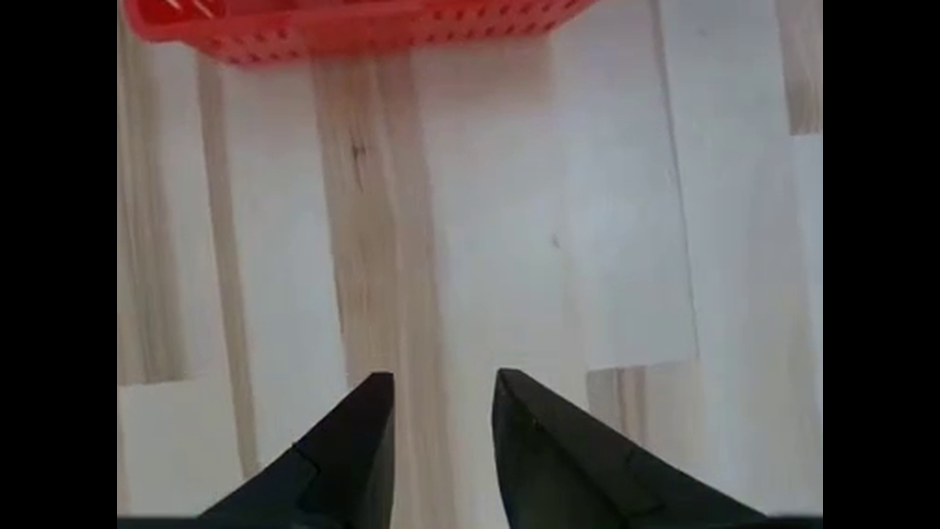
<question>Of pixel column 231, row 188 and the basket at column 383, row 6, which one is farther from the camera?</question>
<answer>pixel column 231, row 188</answer>
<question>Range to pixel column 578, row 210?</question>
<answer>~24 cm</answer>
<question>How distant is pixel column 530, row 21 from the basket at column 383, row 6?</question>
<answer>~6 cm</answer>
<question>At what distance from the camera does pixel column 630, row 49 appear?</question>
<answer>~24 cm</answer>
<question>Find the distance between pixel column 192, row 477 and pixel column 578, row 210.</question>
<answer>~18 cm</answer>
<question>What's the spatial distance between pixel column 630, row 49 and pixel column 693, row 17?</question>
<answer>~3 cm</answer>
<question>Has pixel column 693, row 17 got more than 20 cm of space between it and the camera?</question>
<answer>yes</answer>
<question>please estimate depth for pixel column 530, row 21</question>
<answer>~21 cm</answer>
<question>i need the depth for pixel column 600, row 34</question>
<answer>~24 cm</answer>
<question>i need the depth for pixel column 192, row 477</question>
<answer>~21 cm</answer>
